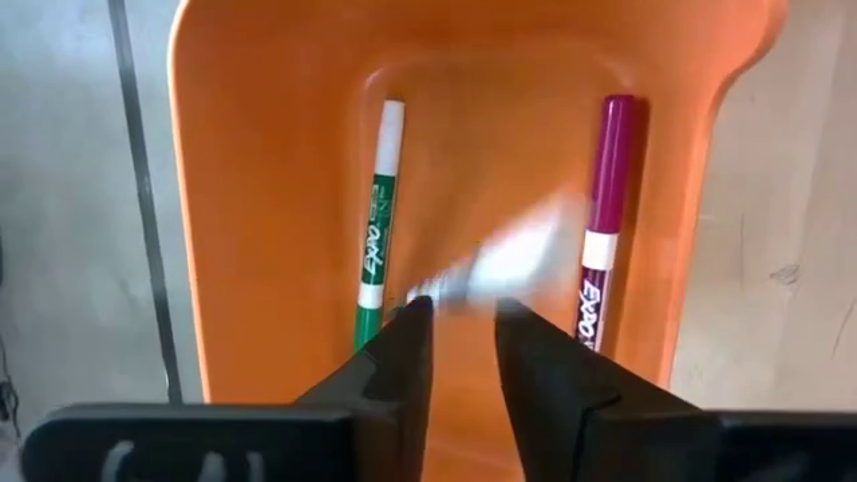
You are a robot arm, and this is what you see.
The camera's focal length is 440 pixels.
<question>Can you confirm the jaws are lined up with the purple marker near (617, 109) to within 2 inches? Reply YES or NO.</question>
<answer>NO</answer>
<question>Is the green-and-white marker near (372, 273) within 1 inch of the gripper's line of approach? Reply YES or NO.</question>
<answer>NO</answer>
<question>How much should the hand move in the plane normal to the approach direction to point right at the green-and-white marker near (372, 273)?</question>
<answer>left 1.4 inches, then down 0.8 inches</answer>
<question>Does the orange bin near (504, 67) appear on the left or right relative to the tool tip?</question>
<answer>right</answer>
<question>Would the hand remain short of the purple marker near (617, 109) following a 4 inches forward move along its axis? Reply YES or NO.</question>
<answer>NO</answer>
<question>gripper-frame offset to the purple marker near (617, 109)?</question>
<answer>right 2.0 inches, then up 1.9 inches, then forward 2.0 inches</answer>
